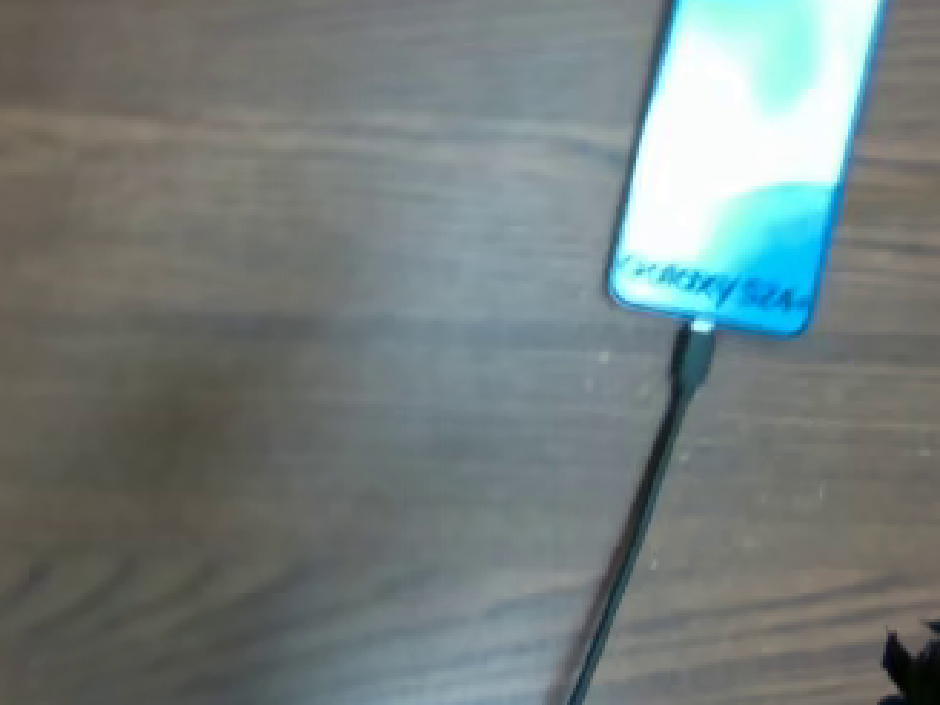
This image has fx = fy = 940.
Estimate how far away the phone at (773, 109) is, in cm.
34.3
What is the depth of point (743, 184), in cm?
33.5
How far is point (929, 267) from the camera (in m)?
0.348
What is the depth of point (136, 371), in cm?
33.6
